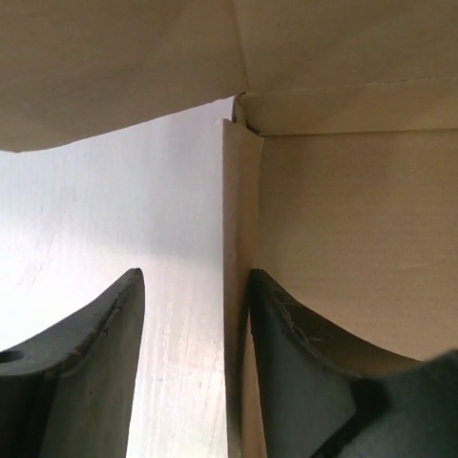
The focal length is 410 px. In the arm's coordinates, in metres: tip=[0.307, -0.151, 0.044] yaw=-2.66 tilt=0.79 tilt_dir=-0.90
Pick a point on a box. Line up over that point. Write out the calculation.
Box: pixel (412, 150)
Spot straight below the gripper: (210, 261)
Offset right in the picture: about 0.084 m
Offset up in the picture: about 0.048 m
Picture right, in the arm's axes = (cos(yaw), sin(yaw)) = (cos(-2.66), sin(-2.66)) = (-0.886, -0.463)
Picture up, in the arm's axes = (-sin(yaw), cos(yaw)) = (0.463, -0.886)
Move = offset right * picture right + offset up * picture up = 0.084 * (-0.886, -0.463) + 0.048 * (0.463, -0.886) = (-0.052, -0.081) m
New position = tip + move = (0.307, -0.151) + (-0.052, -0.081) = (0.255, -0.232) m
Distance to move = sqrt((-0.052)^2 + (-0.081)^2) = 0.096 m
Lined up before the move (within 0.02 m)? 0.096 >= 0.02, so no
